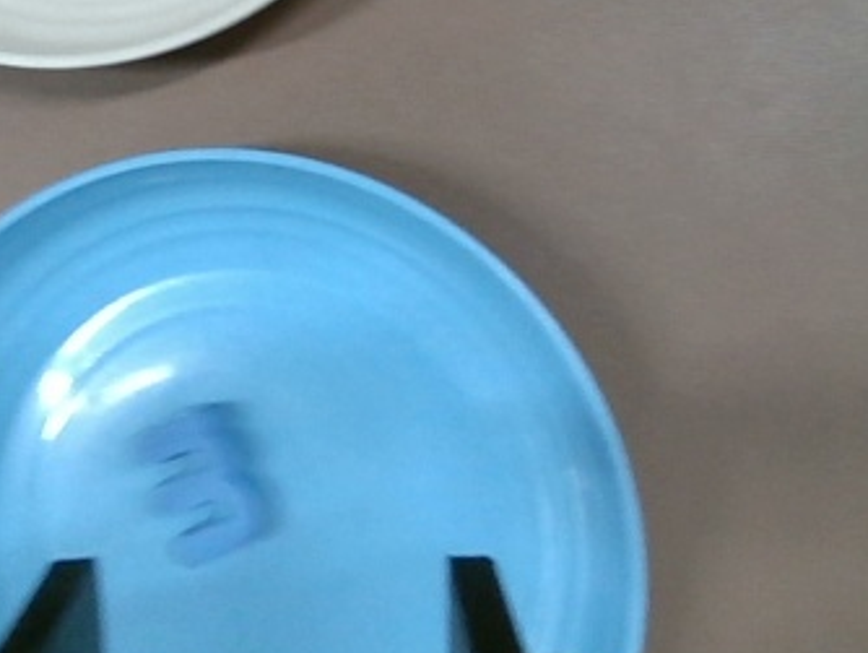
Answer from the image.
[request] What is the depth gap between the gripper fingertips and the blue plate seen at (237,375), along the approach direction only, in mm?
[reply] 103 mm
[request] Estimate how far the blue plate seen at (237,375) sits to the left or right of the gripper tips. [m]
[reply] Left: 0.015 m
